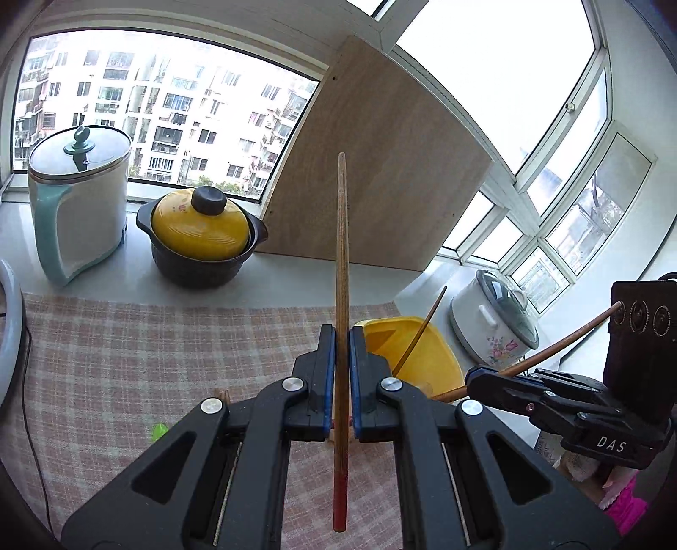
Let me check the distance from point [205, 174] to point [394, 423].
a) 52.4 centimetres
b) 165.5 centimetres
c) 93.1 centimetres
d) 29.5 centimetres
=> a)
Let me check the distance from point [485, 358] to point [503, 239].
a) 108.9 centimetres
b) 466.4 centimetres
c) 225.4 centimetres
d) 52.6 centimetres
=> a)
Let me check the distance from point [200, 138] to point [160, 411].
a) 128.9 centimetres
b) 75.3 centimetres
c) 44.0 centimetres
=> c)
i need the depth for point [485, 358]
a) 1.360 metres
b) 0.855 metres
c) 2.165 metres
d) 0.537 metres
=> d)
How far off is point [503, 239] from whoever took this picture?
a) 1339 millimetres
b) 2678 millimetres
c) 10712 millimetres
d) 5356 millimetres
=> a)
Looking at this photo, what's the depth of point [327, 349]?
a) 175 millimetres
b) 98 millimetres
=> b)
